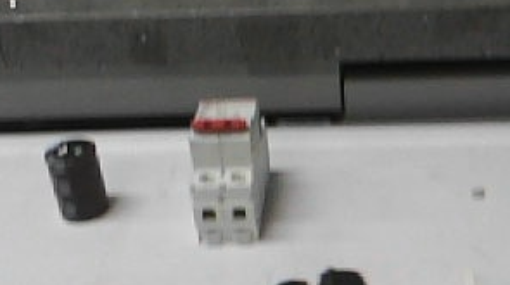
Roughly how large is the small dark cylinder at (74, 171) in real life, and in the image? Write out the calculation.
Real size: about 4.9 cm
Endpoints: (66, 140), (88, 218)
Apparent size = sqrt((88 - 66)^2 + (218 - 140)^2) = 81 px
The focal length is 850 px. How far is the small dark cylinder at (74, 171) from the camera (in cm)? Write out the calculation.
Depth = focal length * real size / apparent size = 850 * 4.9 / 81 = 51.4 cm
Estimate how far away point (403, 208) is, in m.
0.511
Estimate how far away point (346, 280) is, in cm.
11.0
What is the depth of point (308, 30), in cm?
55.6
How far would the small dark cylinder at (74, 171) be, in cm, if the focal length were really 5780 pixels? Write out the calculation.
Depth = focal length * real size / apparent size = 5780 * 4.9 / 81 = 349.7 cm
